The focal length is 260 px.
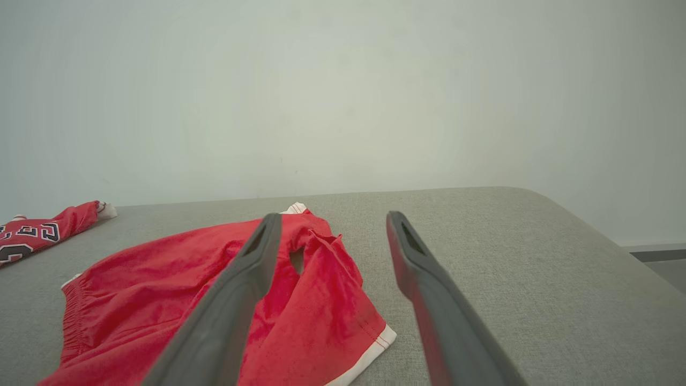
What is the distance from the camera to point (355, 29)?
56.1 centimetres

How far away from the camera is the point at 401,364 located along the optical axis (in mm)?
205

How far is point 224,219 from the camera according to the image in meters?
0.44

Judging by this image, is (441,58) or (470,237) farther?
(441,58)

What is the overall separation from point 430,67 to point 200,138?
58.3cm

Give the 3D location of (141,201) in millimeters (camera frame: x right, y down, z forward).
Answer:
(-588, 29, 764)

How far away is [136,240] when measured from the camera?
393 mm

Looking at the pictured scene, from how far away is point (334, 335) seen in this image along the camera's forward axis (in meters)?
0.21

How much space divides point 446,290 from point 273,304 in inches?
8.17

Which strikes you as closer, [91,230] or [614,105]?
[91,230]

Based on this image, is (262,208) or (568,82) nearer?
(262,208)

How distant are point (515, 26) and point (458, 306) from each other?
27.36 inches

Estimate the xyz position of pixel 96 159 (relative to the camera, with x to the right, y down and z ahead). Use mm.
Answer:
(-695, -91, 725)

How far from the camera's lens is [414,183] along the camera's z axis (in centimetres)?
68.5

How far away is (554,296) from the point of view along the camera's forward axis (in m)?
0.25

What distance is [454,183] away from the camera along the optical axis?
26.66 inches

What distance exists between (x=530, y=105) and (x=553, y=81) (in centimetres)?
6.7
